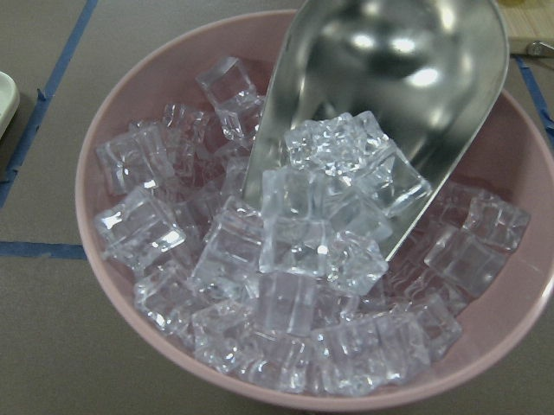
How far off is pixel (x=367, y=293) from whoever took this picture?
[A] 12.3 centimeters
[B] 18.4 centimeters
[B]
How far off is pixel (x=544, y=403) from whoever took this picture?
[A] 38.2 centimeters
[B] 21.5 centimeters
[B]
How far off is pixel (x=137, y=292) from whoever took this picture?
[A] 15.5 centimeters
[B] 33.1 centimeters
[A]
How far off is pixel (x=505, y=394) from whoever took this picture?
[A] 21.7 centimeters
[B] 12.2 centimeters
[A]
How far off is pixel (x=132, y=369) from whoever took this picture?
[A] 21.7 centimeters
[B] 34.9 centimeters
[A]
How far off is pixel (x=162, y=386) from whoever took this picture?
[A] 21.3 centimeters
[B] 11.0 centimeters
[A]
